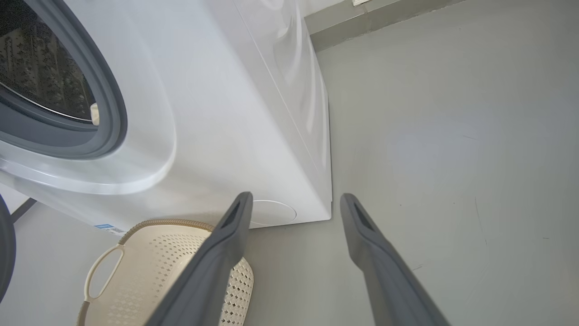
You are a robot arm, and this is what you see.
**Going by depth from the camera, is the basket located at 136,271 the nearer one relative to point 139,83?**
No.

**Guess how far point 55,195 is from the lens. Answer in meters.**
Depth: 0.410 meters.

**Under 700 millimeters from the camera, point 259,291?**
Yes.

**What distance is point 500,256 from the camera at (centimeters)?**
Depth: 29.9 centimeters.

